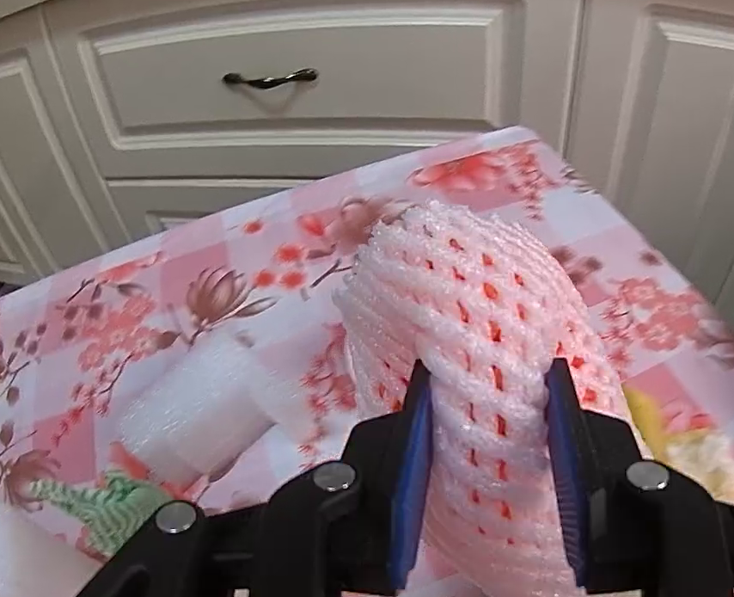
**Question:** how far is it point (435, 235) to the green striped cloth at pixel (108, 507)
Reply in plain English.
**Answer:** Approximately 183 millimeters.

**Question:** Need to know the nearer one: the green striped cloth at pixel (108, 507) or point (241, 491). Reply in plain English.
**Answer:** The nearer one is the green striped cloth at pixel (108, 507).

**Question:** Determine whether the yellow sponge at pixel (654, 421) is located at a distance greater than 80 millimeters from the camera. Yes or no?
**Answer:** yes

**Question:** Distance to point (194, 228) exceeds distance to point (104, 374) by how much? Reply in plain English.
**Answer:** Around 85 millimeters deeper.

**Question:** Which has more distance from the camera: point (241, 560) or point (388, 177)? Reply in plain English.
**Answer:** Point (388, 177) sits farther back.

**Question:** Tell me the distance between the camera and point (435, 235). Reply in plain English.
**Answer:** Estimated at 134 millimeters.

**Question:** i need the depth for point (63, 61)
Reply in plain English.
**Answer:** Maybe 651 millimeters.

**Question:** What is the Euclidean distance between point (241, 560) and the yellow sponge at pixel (654, 421)? Reply in plain English.
**Answer:** approx 185 millimeters

